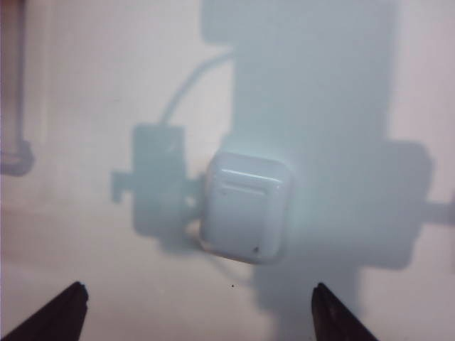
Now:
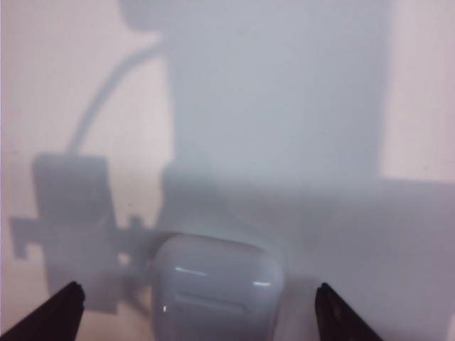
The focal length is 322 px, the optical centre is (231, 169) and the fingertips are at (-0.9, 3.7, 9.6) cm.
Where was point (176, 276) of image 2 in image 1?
[223, 174]
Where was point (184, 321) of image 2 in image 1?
[226, 201]
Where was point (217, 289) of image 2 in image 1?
[249, 179]
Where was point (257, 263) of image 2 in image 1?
[276, 170]
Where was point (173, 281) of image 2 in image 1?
[221, 176]
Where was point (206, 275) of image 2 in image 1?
[243, 174]
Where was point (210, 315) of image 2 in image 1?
[244, 196]
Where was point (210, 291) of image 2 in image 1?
[244, 180]
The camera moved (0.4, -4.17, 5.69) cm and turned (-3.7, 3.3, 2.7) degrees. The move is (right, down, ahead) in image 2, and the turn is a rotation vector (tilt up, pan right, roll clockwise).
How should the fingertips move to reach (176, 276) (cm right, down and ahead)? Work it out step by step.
Match in image 1: (223, 174)
Lens distortion: small
Corrected for the turn = (223, 174) rotated by (3.7, -3.3, -2.7) degrees = (204, 154)
Parallax in y = 154 − 276 = -122 px
Pixels from centre = 154 − 169 = -15 px
Depth = (focal length × move down − pixels from centre × move ahead) / parallax = (322 × (-4.17) − (-15) × 5.69) / (-122) = (-1342.74 − (-85.35)) / (-122) = -1257.39 / (-122) = 10.3 cm
Right of the camera = (x − centre x) × depth / focal length = (176 − 231) × 10.3 / 322 = -1.8 cm
Down from the camera = (y − centre y) × depth / focal length = (276 − 169) × 10.3 / 322 = 3.4 cm
Offset = (right, down, depth) − fingertips = (-1.8, 3.4, 10.3) − (-0.9, 3.7, 9.6) = (-0.9, -0.3, 0.7) cm
Between the fingers? maybe
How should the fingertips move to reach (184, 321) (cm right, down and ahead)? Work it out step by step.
Match in image 1: (226, 201)
Lens distortion: small
Corrected for the turn = (226, 201) rotated by (3.7, -3.3, -2.7) degrees = (208, 181)
Parallax in y = 181 − 321 = -140 px
Pixels from centre = 181 − 169 = 12 px
Depth = (focal length × move down − pixels from centre × move ahead) / parallax = (322 × (-4.17) − 12 × 5.69) / (-140) = (-1342.74 − 68.28) / (-140) = -1411.02 / (-140) = 10.1 cm
Right of the camera = (x − centre x) × depth / focal length = (184 − 231) × 10.1 / 322 = -1.5 cm
Down from the camera = (y − centre y) × depth / focal length = (321 − 169) × 10.1 / 322 = 4.8 cm
Offset = (right, down, depth) − fingertips = (-1.5, 4.8, 10.1) − (-0.9, 3.7, 9.6) = (-0.6, 1.1, 0.5) cm
Between the fingers? maybe
